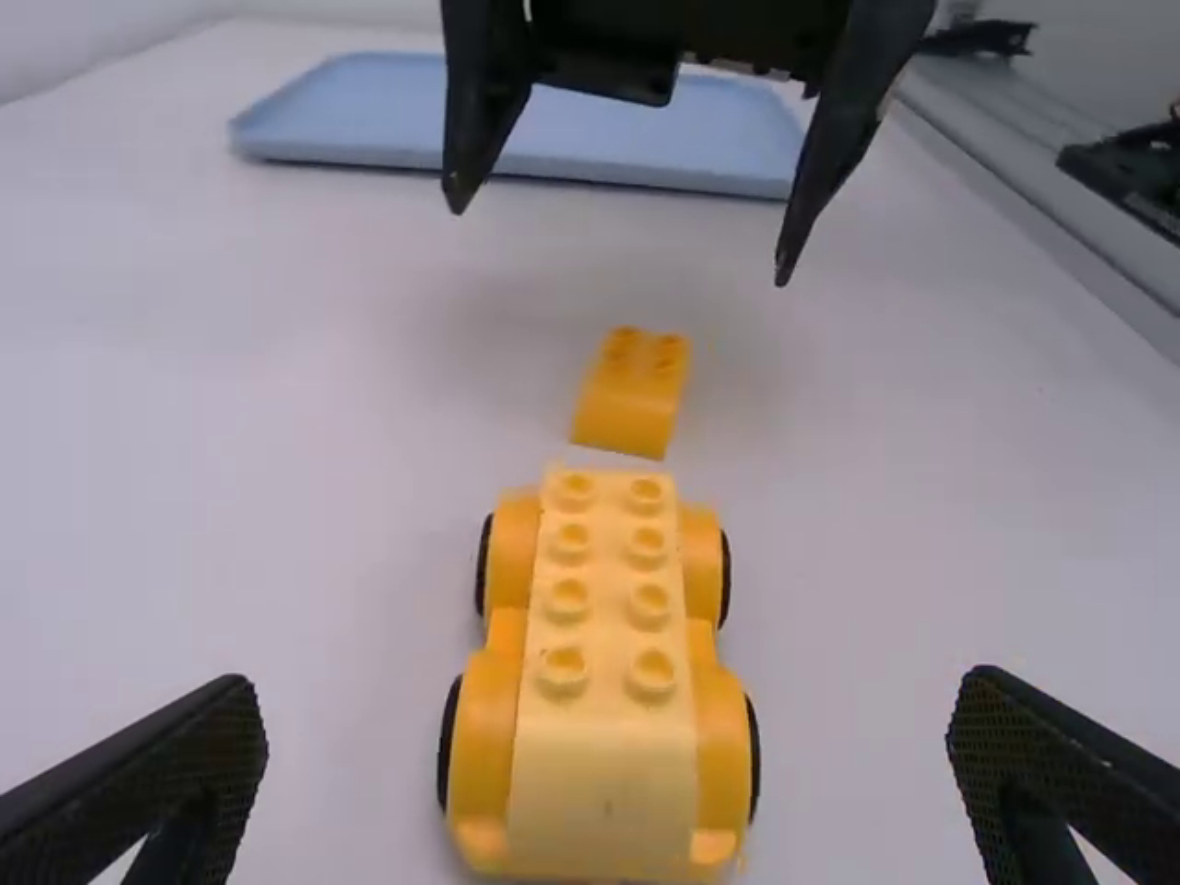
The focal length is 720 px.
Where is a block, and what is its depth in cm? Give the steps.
Position in the image: (633, 388)
Opposite edges: (585, 379), (678, 402)
Span in pixels = sqrt((678 - 585)**2 + (402 - 379)**2) = 96 px
True span ~ 3.3 cm
Depth = focal length * true span / span in pixels = 720 * 3.3 / 96 = 24.8 cm
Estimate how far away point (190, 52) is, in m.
0.63
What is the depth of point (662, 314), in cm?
32.6
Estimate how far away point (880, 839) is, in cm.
15.3
